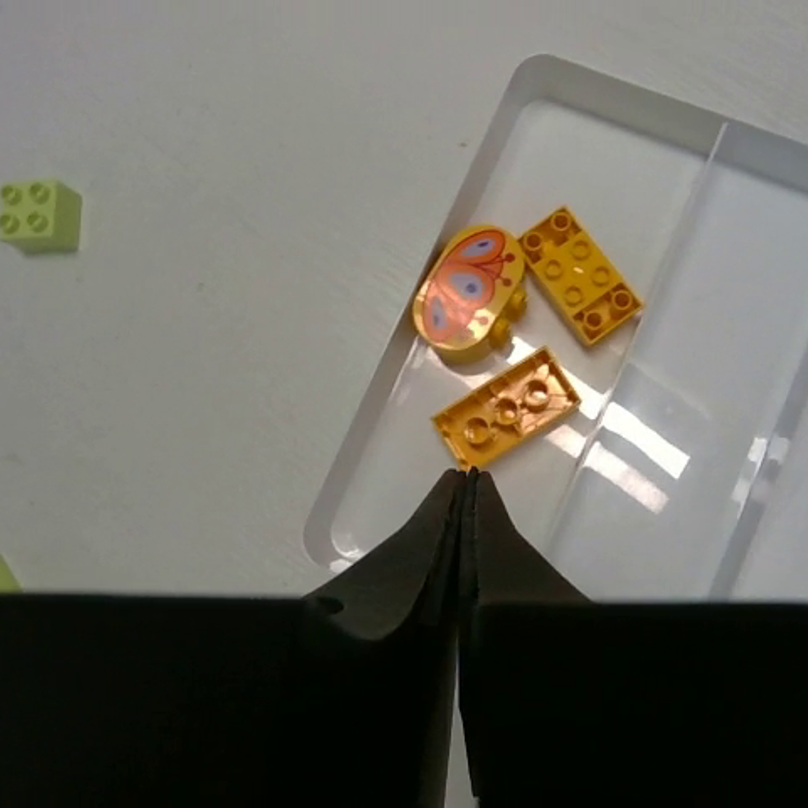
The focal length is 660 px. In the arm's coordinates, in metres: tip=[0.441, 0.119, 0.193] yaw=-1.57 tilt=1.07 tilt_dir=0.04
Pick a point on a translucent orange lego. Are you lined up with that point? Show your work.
Translucent orange lego: pixel (531, 394)
Going straight down, the gripper lands at: (509, 511)
Offset right in the image ≈ 0.011 m
Offset up in the image ≈ 0.054 m
Image right, in the arm's axes = (cos(yaw), sin(yaw)) = (cos(-1.57), sin(-1.57)) = (0.001, -1.000)
Image up, in the arm's axes = (-sin(yaw), cos(yaw)) = (1.000, 0.001)
Move = offset right × image right + offset up × image up = 0.011 × (0.001, -1.000) + 0.054 × (1.000, 0.001) = (0.054, -0.011) m
Target = tip + move = (0.441, 0.119) + (0.054, -0.011) = (0.495, 0.108) m
Distance to move = √(0.054² + (-0.011)²) = 0.055 m
Lined up (within 0.02 m)? 0.055 ≥ 0.02, so no
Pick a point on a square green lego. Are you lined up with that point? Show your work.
Square green lego: pixel (41, 209)
Going straight down, the gripper lands at: (509, 511)
Offset right in the image ≈ -0.246 m
Offset up in the image ≈ 0.156 m
Image right, in the arm's axes = (cos(yaw), sin(yaw)) = (cos(-1.57), sin(-1.57)) = (0.001, -1.000)
Image up, in the arm's axes = (-sin(yaw), cos(yaw)) = (1.000, 0.001)
Move = offset right × image right + offset up × image up = -0.246 × (0.001, -1.000) + 0.156 × (1.000, 0.001) = (0.156, 0.246) m
Target = tip + move = (0.441, 0.119) + (0.156, 0.246) = (0.597, 0.365) m
Distance to move = √(0.156² + 0.246²) = 0.291 m
Lined up (within 0.02 m)? 0.291 ≥ 0.02, so no
